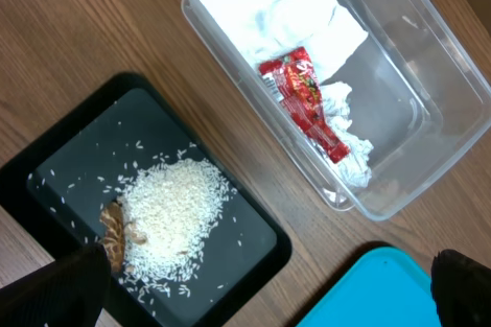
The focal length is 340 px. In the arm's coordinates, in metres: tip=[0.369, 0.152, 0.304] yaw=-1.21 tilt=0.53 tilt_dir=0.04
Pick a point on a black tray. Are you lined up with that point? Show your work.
Black tray: pixel (123, 116)
Where the gripper would land: (224, 182)
Error right in the image ≈ -0.114 m
Error up in the image ≈ 0.074 m
Image right, in the arm's axes = (cos(yaw), sin(yaw)) = (cos(-1.21), sin(-1.21)) = (0.353, -0.936)
Image up, in the arm's axes = (-sin(yaw), cos(yaw)) = (0.936, 0.353)
Move = error right × image right + error up × image up = -0.114 × (0.353, -0.936) + 0.074 × (0.936, 0.353) = (0.029, 0.133) m
Target = tip + move = (0.369, 0.152) + (0.029, 0.133) = (0.398, 0.285) m
Length of the move = √(0.029² + 0.133²) = 0.136 m
Lined up (within 0.02 m)? 0.136 ≥ 0.02, so no
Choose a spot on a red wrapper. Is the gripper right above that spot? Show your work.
Red wrapper: pixel (288, 73)
Where the gripper would land: (224, 182)
Error right in the image ≈ 0.066 m
Error up in the image ≈ 0.122 m
Image right, in the arm's axes = (cos(yaw), sin(yaw)) = (cos(-1.21), sin(-1.21)) = (0.353, -0.936)
Image up, in the arm's axes = (-sin(yaw), cos(yaw)) = (0.936, 0.353)
Move = error right × image right + error up × image up = 0.066 × (0.353, -0.936) + 0.122 × (0.936, 0.353) = (0.137, -0.019) m
Target = tip + move = (0.369, 0.152) + (0.137, -0.019) = (0.506, 0.133) m
Length of the move = √(0.137² + (-0.019)²) = 0.138 m
Lined up (within 0.02 m)? 0.138 ≥ 0.02, so no
